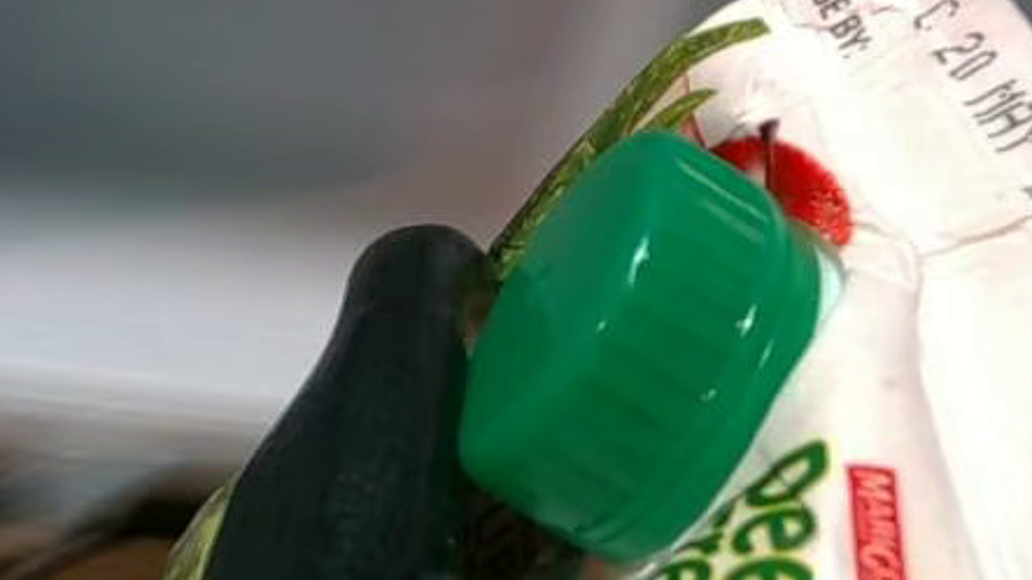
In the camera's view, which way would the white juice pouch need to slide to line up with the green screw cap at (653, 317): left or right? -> left
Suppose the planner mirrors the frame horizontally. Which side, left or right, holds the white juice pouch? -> left
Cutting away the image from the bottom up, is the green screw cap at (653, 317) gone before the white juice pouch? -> no
